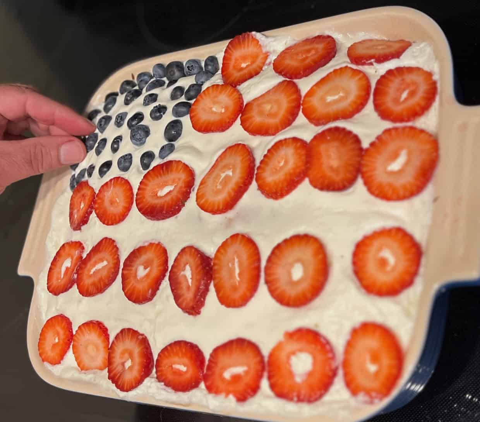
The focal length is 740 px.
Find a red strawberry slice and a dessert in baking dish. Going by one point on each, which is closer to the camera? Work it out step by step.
Red strawberry slice: at (371, 361), depth ~ 40.4 cm
Dessert in baking dish: at (249, 226), depth ~ 46.2 cm
Comparison: 40.4 < 46.2
Closer to the camera: red strawberry slice
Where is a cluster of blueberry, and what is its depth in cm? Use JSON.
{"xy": [153, 113], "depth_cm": 53.4}
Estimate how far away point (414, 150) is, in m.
0.424
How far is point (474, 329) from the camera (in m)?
0.473
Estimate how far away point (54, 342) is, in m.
0.530
